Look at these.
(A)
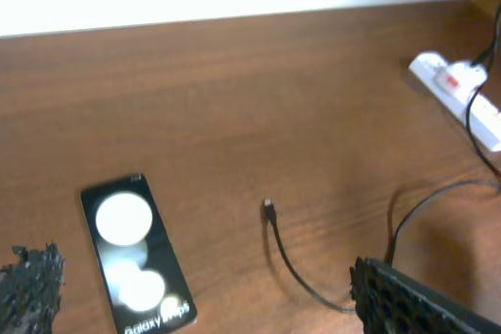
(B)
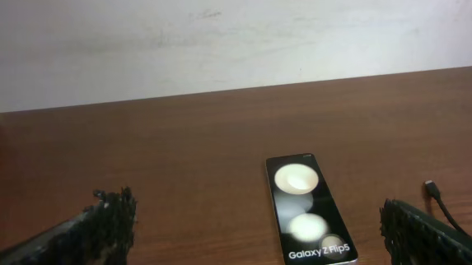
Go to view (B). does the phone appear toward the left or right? right
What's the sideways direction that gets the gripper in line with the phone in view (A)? left
